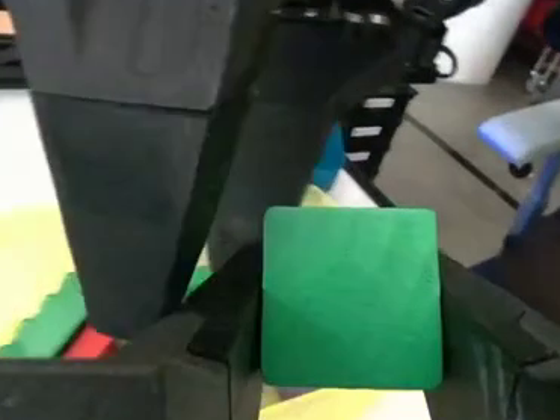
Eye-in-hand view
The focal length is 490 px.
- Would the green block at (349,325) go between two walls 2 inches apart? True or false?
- true
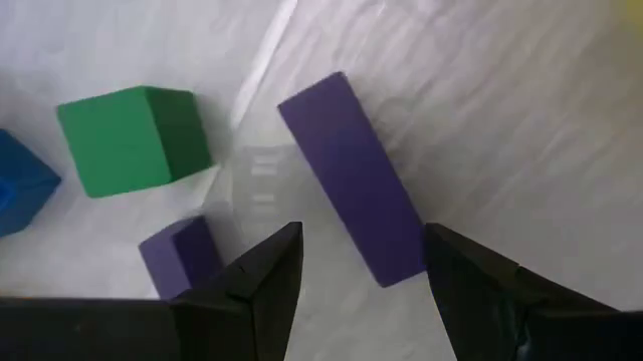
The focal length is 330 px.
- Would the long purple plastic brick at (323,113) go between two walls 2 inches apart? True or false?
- true
